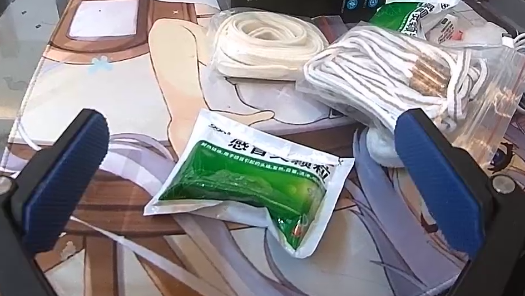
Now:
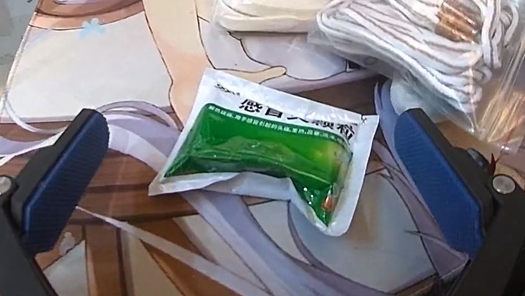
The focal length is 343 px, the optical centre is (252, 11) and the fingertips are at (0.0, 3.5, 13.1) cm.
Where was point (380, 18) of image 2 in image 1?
[359, 71]
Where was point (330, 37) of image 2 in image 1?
[316, 87]
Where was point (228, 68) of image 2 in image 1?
[222, 110]
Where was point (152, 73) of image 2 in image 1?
[153, 110]
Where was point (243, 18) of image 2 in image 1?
[238, 66]
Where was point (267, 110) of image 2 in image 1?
[253, 149]
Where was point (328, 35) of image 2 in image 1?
[314, 85]
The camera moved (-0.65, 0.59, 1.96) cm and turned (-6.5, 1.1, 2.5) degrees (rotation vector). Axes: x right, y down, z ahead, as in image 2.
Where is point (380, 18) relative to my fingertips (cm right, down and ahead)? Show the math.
Match in image 1: (359, 71)
Lens distortion: small
With the camera's turn undone = (359, 71) rotated by (6.5, -1.1, -2.5) degrees = (352, 27)
Shift in x = 352 - 380 = -28 px
Pixels from centre = 352 - 252 = 100 px
Depth = (focal length * move right - pixels from centre * move ahead) / shift = (343 * (-0.65) - 100 * 1.96) / (-28) = (-222.95 - 196) / (-28) = -418.95 / (-28) = 15.0 cm
Right of the camera: about 5.9 cm
Down from the camera: about 0.3 cm
From the fingertips = (right, down, depth) - fingertips = (5.9, 0.3, 15.0) - (0.0, 3.5, 13.1) = (5.9, -3.2, 1.9) cm
Between the fingers? no
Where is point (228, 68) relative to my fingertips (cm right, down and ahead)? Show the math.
Match in image 1: (222, 110)
Lens distortion: small
With the camera's turn undone = (222, 110) rotated by (6.5, -1.1, -2.5) degrees = (220, 70)
Shift in x = 220 - 228 = -8 px, too small to triangulate
Depth by eye: about 17.1 cm
Right of the camera = (x - centre x) * depth / focal length = (228 - 252) * 17.1 / 343 = -1.2 cm
Down from the camera = (y - centre y) * depth / focal length = (68 - 11) * 17.1 / 343 = 2.8 cm
From the fingertips = (right, down, depth) - fingertips = (-1.2, 2.8, 17.1) - (0.0, 3.5, 13.1) = (-1.2, -0.7, 4.0) cm
Between the fingers? no
